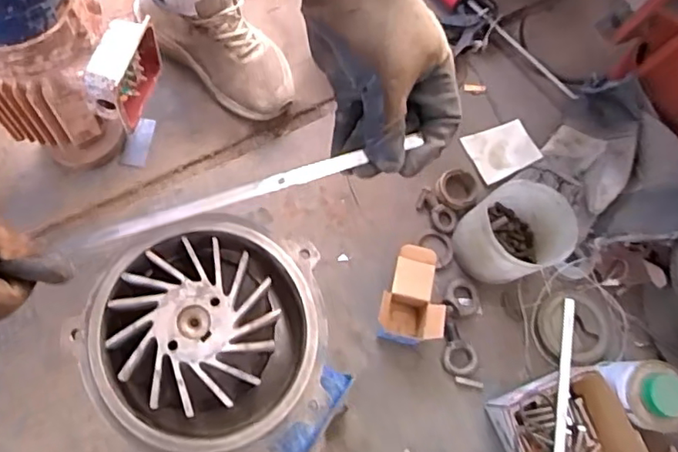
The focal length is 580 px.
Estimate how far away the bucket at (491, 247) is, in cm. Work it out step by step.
Edges: (452, 233), (578, 232)
Actual span ≈ 17.3 cm
Apparent span = sqrt((578 - 452)^2 + (233 - 232)^2) = 126 px
Depth = focal length * actual span / apparent span = 580 * 17.3 / 126 = 79.6 cm
